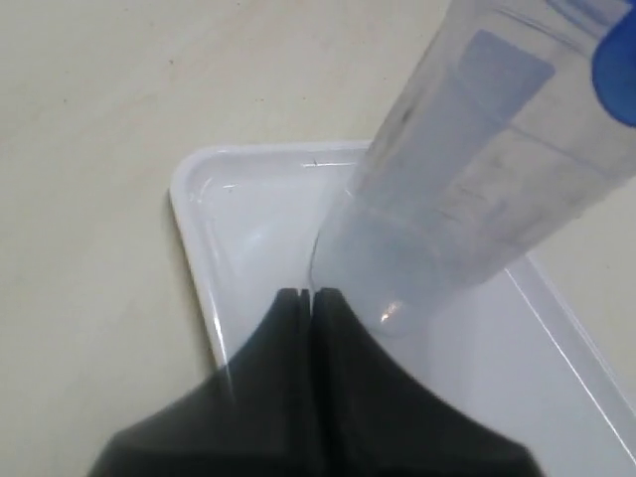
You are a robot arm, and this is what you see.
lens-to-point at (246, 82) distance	12.0 in
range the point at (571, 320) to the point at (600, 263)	2.5 in
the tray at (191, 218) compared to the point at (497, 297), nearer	the tray at (191, 218)
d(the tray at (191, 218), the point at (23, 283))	2.8 in
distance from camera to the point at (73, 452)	6.3 in
